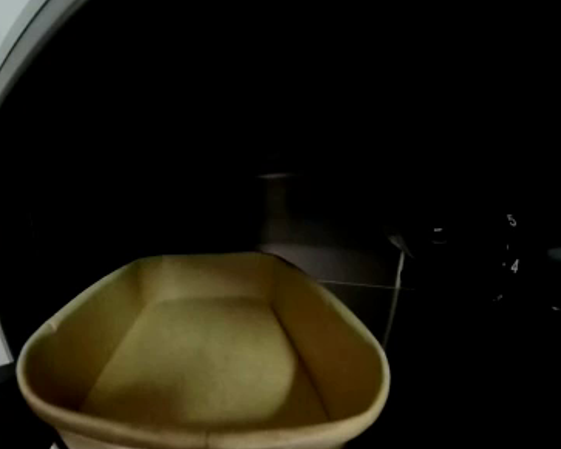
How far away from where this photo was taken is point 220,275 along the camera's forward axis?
172 millimetres

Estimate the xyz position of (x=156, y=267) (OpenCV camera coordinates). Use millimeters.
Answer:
(-88, 31, 150)

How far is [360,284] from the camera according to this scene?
32.5cm

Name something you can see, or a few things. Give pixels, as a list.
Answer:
- container [209, 378]

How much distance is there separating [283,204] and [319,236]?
66 mm

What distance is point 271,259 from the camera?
171 mm

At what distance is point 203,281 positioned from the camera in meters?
0.167

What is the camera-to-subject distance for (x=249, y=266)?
17.3cm

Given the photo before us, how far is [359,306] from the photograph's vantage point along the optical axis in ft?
1.051

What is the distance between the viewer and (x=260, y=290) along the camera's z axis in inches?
6.83

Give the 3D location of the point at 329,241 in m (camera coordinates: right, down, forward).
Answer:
(0.067, 0.022, 0.330)

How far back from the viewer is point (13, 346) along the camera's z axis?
80mm
